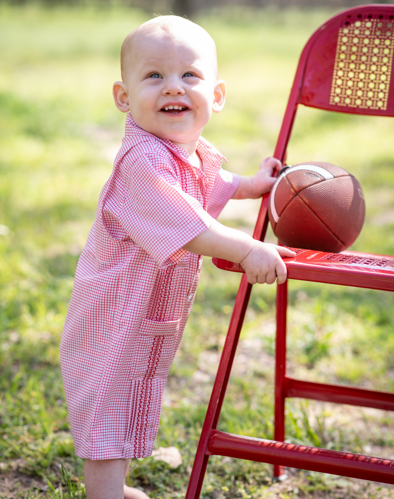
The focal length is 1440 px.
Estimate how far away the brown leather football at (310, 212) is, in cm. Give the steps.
Endpoints: (268, 208), (364, 208)
Actual size ≈ 13.7 cm
Size in the image = 364 - 268 = 96 px
Depth = focal length × actual size / size in the image = 1440 × 13.7 / 96 = 205.5 cm
